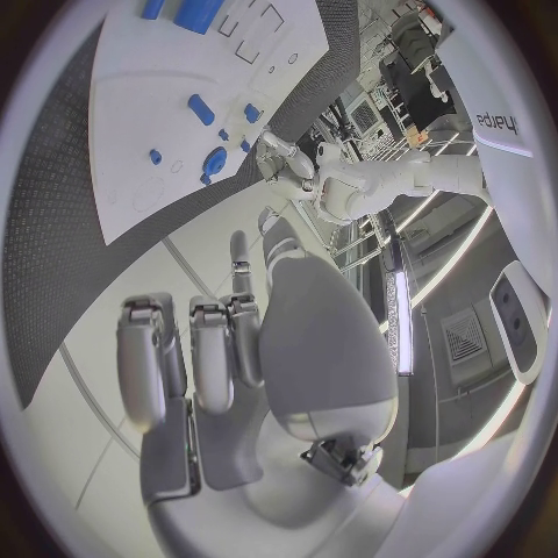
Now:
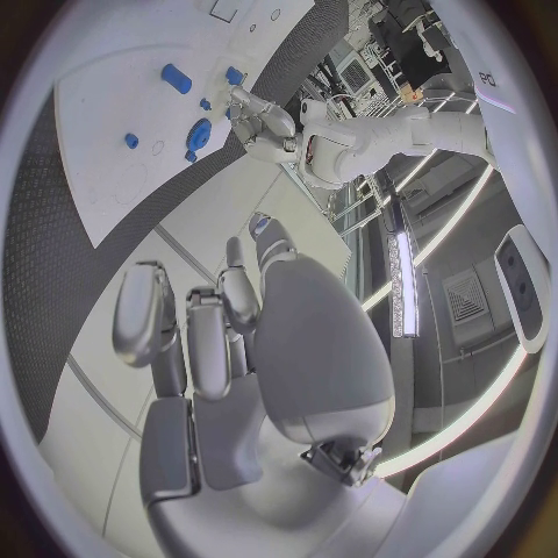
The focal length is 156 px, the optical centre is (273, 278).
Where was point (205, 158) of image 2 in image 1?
[218, 183]
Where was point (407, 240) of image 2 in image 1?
[405, 278]
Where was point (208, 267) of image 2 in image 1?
[210, 287]
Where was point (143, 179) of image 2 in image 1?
[160, 192]
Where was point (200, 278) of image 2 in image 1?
[200, 296]
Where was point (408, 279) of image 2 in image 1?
[405, 318]
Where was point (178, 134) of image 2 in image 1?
[196, 157]
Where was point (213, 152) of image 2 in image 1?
[226, 178]
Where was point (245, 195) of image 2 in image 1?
[252, 222]
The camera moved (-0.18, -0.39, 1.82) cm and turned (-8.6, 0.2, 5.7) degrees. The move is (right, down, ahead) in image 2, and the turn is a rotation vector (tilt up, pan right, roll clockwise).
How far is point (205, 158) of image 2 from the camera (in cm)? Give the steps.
In image 1: (218, 183)
Lens distortion: too large to triangulate
Depth ~ 35.9 cm
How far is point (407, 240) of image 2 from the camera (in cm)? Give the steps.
In image 1: (405, 278)
Lens distortion: too large to triangulate
Depth ~ 50.8 cm
